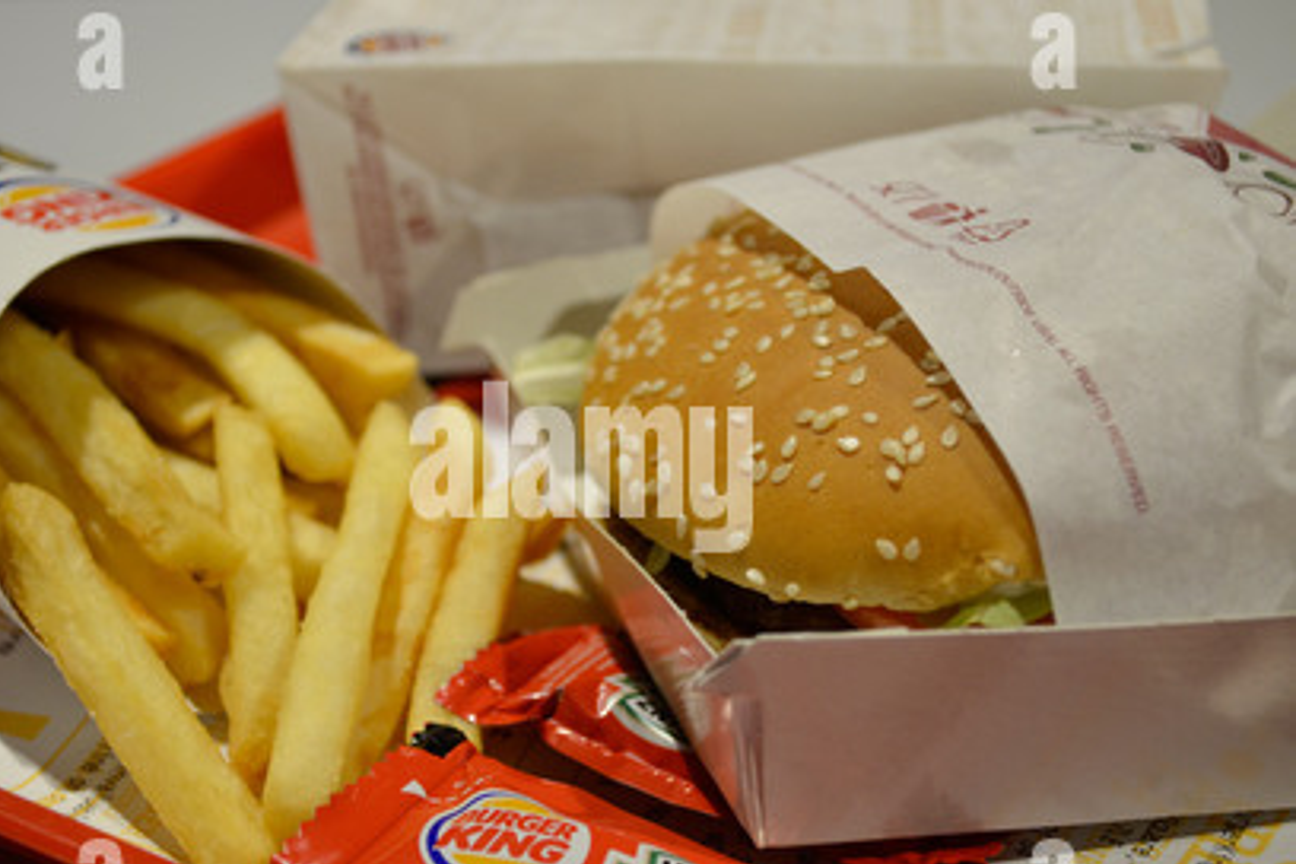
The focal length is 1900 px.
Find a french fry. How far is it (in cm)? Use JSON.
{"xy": [341, 630], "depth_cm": 29.1}
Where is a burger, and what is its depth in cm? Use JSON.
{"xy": [817, 446], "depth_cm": 27.7}
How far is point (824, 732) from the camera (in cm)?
25.6
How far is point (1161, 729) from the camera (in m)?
0.264
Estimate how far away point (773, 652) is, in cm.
24.6
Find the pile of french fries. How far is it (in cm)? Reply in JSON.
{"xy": [223, 535], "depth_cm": 29.5}
